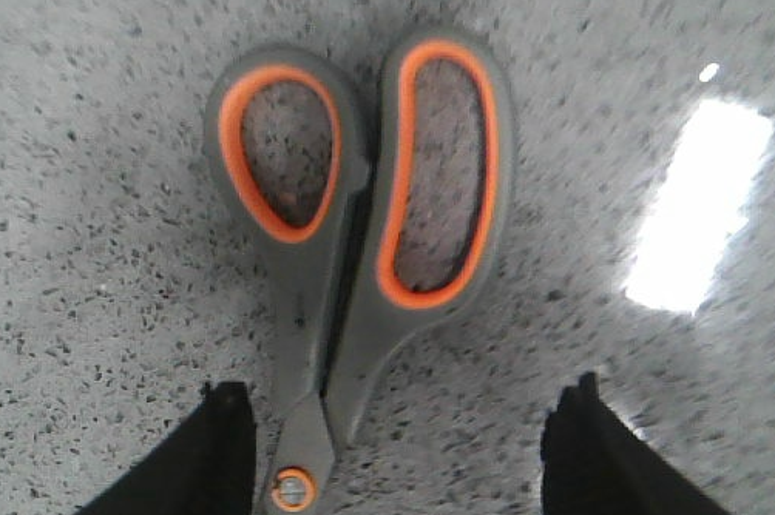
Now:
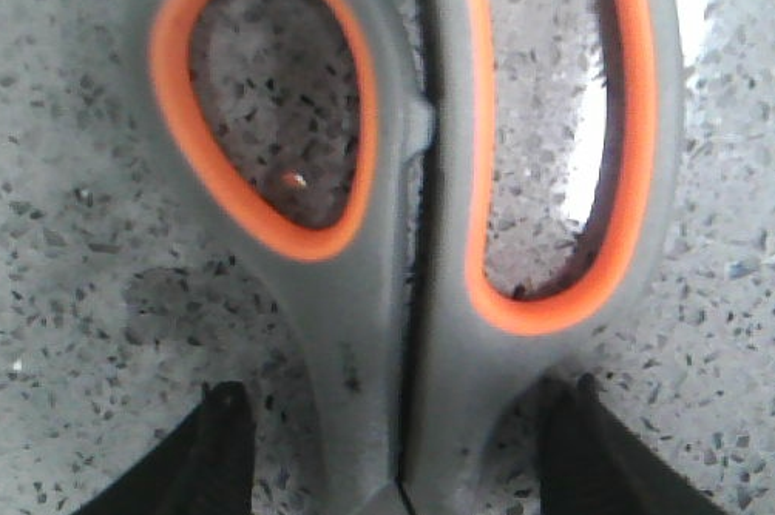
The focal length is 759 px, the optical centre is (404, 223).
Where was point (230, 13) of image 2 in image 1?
[271, 98]
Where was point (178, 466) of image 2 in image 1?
on the gripper
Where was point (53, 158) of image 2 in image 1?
[153, 163]
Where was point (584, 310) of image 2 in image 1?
[444, 299]
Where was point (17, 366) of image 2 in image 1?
[103, 287]
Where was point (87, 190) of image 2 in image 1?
[168, 185]
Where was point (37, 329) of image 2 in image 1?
[121, 265]
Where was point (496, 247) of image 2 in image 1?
[405, 258]
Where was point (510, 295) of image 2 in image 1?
[409, 289]
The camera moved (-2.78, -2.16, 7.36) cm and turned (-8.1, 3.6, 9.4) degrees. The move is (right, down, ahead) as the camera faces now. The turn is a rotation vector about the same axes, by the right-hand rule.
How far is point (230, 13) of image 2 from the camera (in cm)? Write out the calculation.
Same point in image 1: (271, 98)
Lens distortion: small
With the camera's turn undone = (271, 98) rotated by (8.1, -3.6, -9.4) degrees = (188, 11)
Shift in x = 188 - 230 = -42 px
Pixels from centre = 188 - 404 = -216 px
Depth = (focal length × move right - pixels from centre × move ahead) / shift = (759 × (-2.78) - (-216) × 7.36) / (-42) = (-2110.02 - (-1589.76)) / (-42) = -520.26 / (-42) = 12.4 cm
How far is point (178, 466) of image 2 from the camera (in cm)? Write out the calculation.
Same point in image 1: it moves with the camera, so can't triangulate
Depth by eye ≈ 8.6 cm
